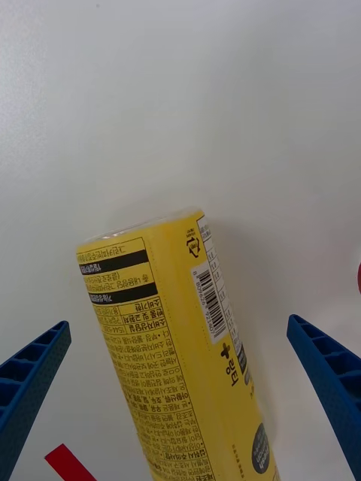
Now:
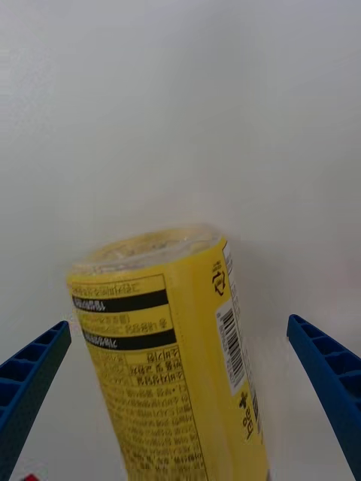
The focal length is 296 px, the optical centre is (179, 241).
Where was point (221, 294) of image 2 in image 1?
[196, 256]
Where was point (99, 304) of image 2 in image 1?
[97, 266]
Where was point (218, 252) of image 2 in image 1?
[192, 222]
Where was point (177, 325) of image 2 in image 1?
[157, 279]
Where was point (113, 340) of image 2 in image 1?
[108, 295]
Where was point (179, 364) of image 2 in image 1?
[161, 313]
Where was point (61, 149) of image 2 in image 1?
[74, 158]
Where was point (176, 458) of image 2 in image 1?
[166, 397]
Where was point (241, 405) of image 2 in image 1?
[223, 355]
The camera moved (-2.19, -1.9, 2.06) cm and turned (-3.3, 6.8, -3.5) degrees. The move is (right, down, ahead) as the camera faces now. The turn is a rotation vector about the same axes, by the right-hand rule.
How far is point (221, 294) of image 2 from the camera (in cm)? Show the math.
Match in image 1: (196, 256)
Lens distortion: small
Without the rotation = (196, 256) rotated by (3.3, -6.8, 3.5) degrees = (160, 239)
Parallax in x = 160 - 221 = -61 px
Pixels from centre = 160 - 179 = -19 px
Depth = (focal length * move right - pixels from centre * move ahead) / parallax = (296 * (-2.19) - (-19) * 2.06) / (-61) = (-648.24 - (-39.14)) / (-61) = -609.1 / (-61) = 10.0 cm
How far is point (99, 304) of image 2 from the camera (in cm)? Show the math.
Match in image 1: (97, 266)
Lens distortion: small
Without the rotation = (97, 266) rotated by (3.3, -6.8, 3.5) degrees = (57, 243)
Parallax in y = 243 - 304 = -61 px
Pixels from centre = 243 - 241 = 2 px
Depth = (focal length * move down - pixels from centre * move ahead) / parallax = (296 * (-1.9) - 2 * 2.06) / (-61) = (-562.4 - 4.12) / (-61) = -566.52 / (-61) = 9.3 cm
